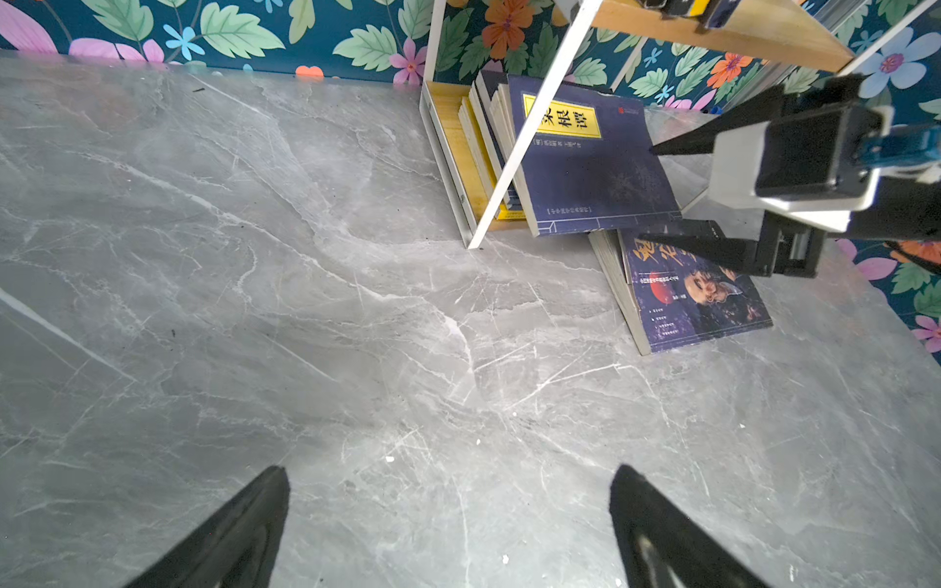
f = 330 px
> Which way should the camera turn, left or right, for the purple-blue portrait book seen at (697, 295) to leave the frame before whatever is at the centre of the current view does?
left
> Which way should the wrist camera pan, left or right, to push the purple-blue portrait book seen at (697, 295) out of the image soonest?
left
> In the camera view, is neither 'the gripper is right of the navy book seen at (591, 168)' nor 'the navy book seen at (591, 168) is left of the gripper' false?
no
